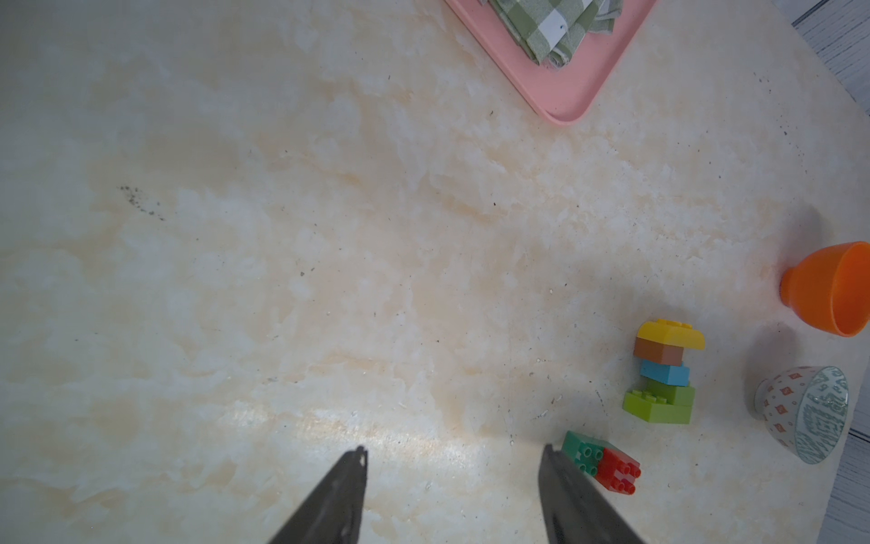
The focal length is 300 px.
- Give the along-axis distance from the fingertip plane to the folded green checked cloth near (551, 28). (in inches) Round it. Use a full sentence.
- Projected onto the approach axis, the distance from the fingertips to the folded green checked cloth near (551, 28) comes to 10 in.
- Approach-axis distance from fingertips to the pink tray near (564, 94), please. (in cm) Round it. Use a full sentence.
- Depth-wise, along the approach, the pink tray near (564, 94) lies in front of the fingers by 25 cm.
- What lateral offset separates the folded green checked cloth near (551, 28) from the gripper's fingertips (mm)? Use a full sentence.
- Measured left/right from the fingertips, the folded green checked cloth near (551, 28) sits 86 mm to the right.
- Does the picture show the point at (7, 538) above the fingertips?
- No.
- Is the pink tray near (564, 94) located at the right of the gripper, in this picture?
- Yes
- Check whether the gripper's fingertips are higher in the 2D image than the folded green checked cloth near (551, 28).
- No.
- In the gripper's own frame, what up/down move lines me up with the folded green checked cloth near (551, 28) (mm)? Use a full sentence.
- In the end effector's frame, the vertical correction needed to align with the folded green checked cloth near (551, 28) is 153 mm up.
